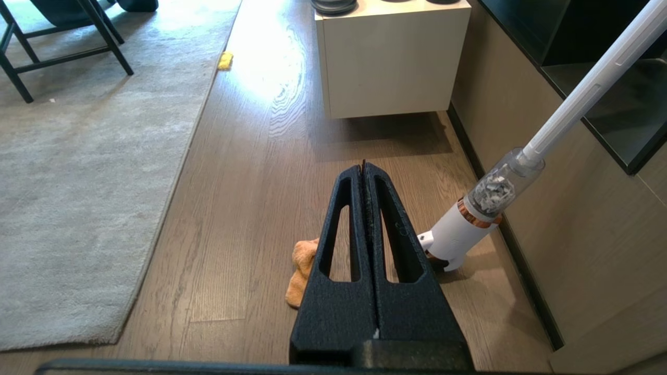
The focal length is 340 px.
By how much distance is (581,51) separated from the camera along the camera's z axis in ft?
2.034

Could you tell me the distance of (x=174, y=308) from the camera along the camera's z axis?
0.769 metres

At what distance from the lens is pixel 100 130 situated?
1.222 metres

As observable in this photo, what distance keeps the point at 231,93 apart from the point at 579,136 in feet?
3.853

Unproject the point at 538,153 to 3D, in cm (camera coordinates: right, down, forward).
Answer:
(34.2, -6.1, 53.8)

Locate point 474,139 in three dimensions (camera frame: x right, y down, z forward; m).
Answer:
(0.424, -0.149, 0.968)

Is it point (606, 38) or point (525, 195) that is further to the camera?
point (525, 195)

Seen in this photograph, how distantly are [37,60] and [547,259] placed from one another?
216.7 cm

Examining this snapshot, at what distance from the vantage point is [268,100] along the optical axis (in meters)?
1.300

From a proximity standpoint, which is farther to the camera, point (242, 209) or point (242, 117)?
point (242, 117)

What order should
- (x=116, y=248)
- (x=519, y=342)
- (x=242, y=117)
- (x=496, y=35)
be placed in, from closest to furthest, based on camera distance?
(x=519, y=342)
(x=496, y=35)
(x=116, y=248)
(x=242, y=117)

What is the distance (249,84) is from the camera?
54.36 inches

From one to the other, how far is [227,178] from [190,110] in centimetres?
42.5

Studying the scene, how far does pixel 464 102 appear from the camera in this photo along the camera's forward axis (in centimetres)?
101.7

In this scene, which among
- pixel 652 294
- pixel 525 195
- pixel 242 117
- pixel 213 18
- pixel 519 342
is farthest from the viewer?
pixel 213 18

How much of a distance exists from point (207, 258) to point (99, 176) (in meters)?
0.521

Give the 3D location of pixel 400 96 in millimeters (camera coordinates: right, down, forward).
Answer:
(209, -278, 978)

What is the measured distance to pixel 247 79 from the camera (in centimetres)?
140.6

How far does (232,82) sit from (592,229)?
131.2cm

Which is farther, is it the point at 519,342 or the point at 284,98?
the point at 284,98

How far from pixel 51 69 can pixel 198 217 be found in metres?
1.300

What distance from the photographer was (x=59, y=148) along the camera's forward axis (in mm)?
1165

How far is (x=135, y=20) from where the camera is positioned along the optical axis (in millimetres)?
1890
